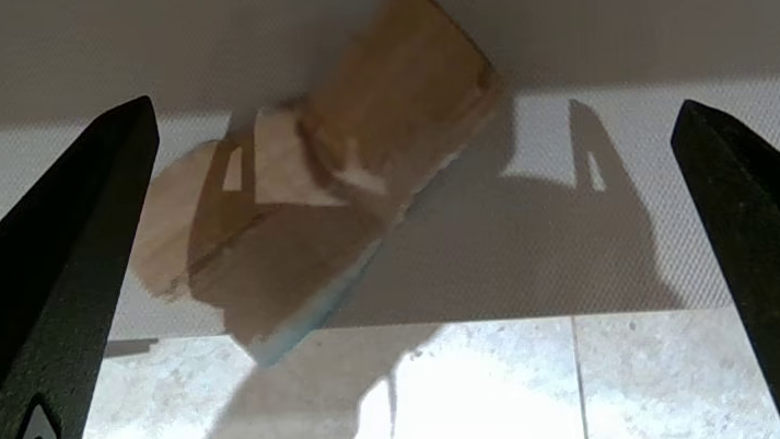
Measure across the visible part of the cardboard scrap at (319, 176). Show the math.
True size ≈ 5.2 cm
Endpoints: (258, 110), (380, 241)
Size in pixels = √((380 - 258)² + (241 - 110)²) = 179 px
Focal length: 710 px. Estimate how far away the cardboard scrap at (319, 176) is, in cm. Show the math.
Distance from the camera = focal length × true size / size in pixels = 710 × 5.2 / 179 = 20.6 cm
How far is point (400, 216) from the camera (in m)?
0.204
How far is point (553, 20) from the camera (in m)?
0.215
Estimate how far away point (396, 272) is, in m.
0.204
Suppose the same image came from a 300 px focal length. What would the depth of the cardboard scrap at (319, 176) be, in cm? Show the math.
Distance from the camera = focal length × true size / size in pixels = 300 × 5.2 / 179 = 8.7 cm
